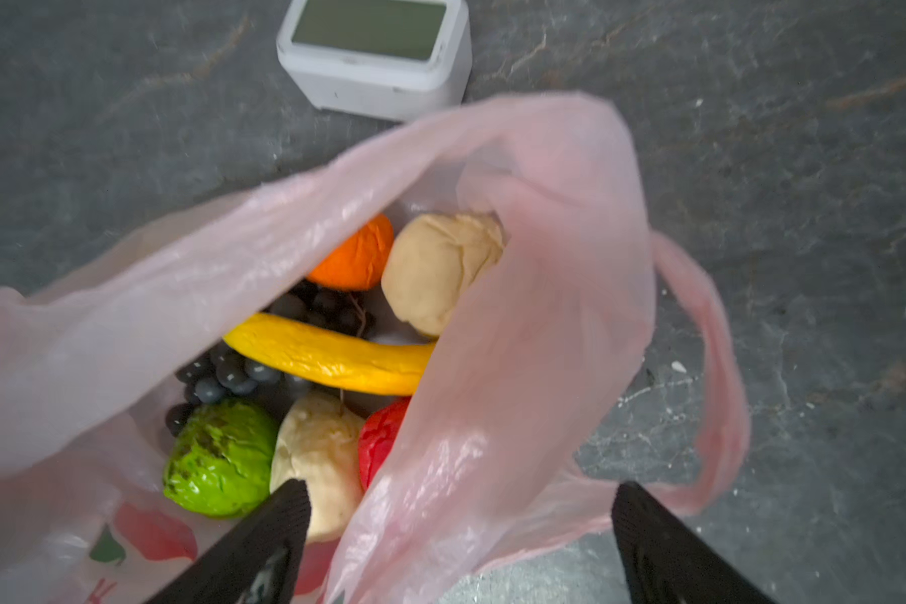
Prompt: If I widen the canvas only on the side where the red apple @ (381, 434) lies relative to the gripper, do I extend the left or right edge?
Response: Left

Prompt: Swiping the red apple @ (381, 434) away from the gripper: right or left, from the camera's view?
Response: Left

